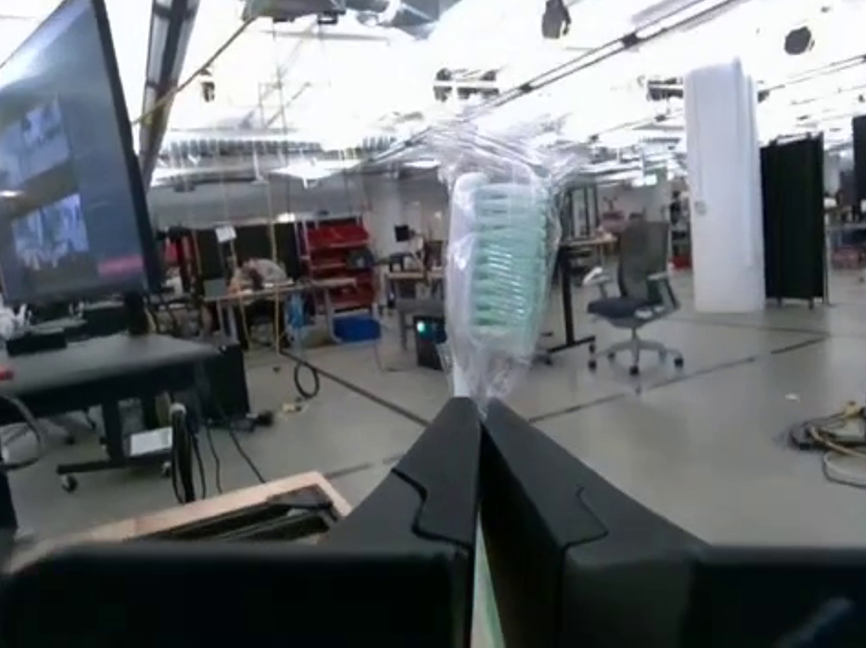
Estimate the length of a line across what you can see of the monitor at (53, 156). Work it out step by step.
Real size ≈ 41.7 cm
Endpoints: (26, 38), (86, 297)
Size in the image = √((86 - 26)² + (297 - 38)²) = 266 px
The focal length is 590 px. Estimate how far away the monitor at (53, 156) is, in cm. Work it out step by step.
Distance from the camera = focal length × real size / size in the image = 590 × 41.7 / 266 = 92.5 cm
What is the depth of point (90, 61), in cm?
81.8
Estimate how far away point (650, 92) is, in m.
5.346
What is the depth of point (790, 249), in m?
5.359
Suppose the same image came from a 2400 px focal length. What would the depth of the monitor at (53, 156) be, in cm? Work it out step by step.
Distance from the camera = focal length × real size / size in the image = 2400 × 41.7 / 266 = 376.2 cm
